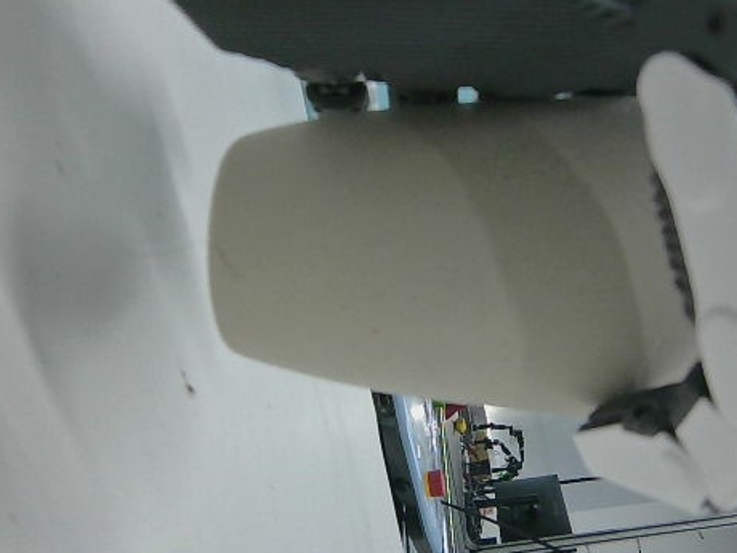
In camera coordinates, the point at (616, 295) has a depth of 10.6 centimetres.
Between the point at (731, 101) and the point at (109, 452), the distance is 16.4 centimetres.
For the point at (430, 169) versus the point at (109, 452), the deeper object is the point at (109, 452).
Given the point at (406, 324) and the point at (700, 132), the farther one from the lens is the point at (406, 324).
